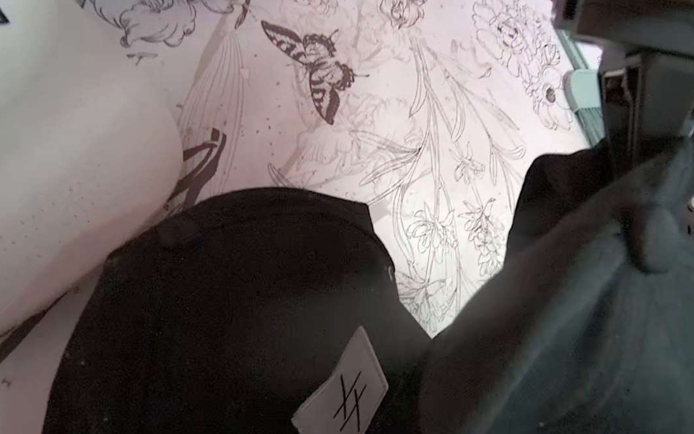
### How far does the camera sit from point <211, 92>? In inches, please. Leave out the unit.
12.6

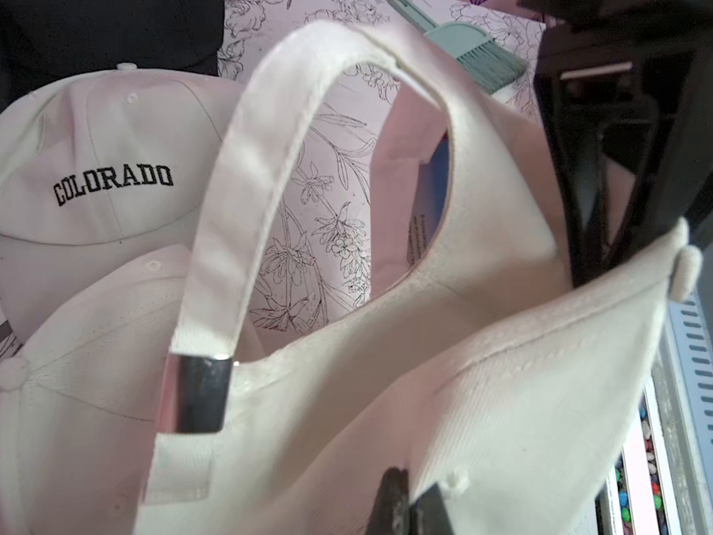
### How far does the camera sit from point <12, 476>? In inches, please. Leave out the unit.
7.9

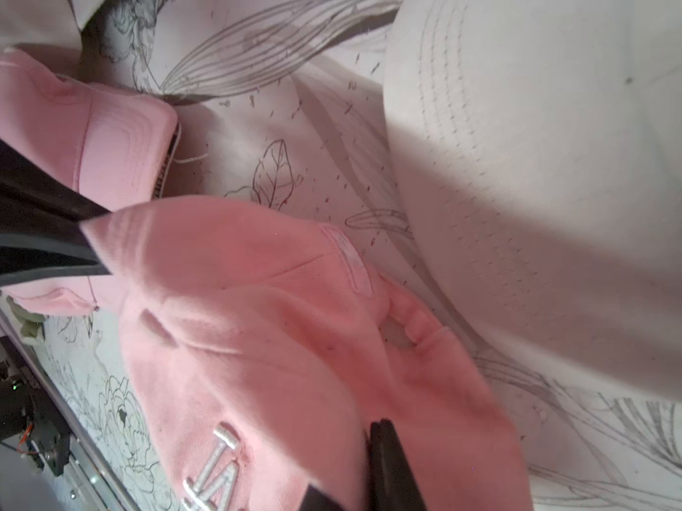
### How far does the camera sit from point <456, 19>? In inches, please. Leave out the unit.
4.5

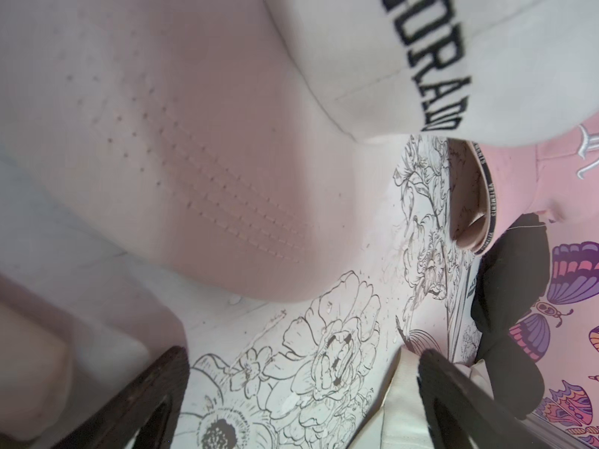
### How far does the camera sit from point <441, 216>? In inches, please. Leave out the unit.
9.6

